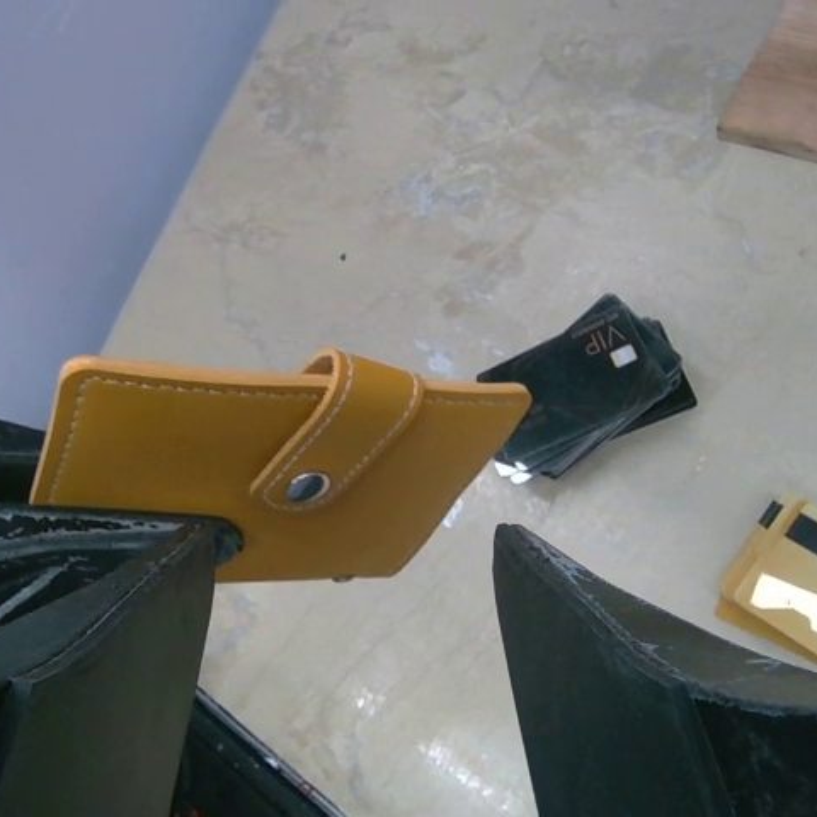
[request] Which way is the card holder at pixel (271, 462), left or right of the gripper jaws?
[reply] left
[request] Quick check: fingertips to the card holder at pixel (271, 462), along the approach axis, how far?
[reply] 0.016 meters
